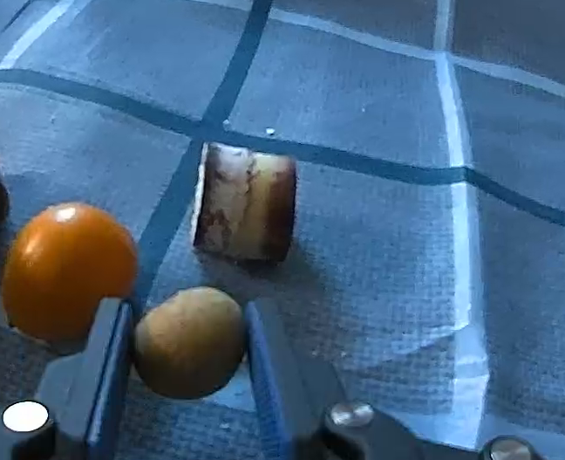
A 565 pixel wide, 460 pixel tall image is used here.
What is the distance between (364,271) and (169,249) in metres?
0.06

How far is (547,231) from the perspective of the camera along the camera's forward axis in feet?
0.65

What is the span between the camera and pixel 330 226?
18.5 cm

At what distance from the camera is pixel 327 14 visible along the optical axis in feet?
0.93

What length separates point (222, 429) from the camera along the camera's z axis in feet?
0.44

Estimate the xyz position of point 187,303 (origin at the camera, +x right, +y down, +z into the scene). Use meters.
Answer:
(-0.021, 0.016, 0.116)

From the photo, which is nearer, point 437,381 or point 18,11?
point 437,381

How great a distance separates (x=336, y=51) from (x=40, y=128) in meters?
0.15

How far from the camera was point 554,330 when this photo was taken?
0.17 metres

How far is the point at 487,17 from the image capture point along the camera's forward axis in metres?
0.28

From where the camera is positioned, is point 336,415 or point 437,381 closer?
point 336,415

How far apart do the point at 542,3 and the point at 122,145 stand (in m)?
0.26

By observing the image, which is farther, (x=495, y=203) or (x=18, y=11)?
(x=18, y=11)

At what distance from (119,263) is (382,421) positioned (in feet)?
0.28

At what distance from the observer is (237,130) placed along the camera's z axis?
0.706ft

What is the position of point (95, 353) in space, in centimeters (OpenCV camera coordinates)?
(-3.4, 2.3, 9.3)

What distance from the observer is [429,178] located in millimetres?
205
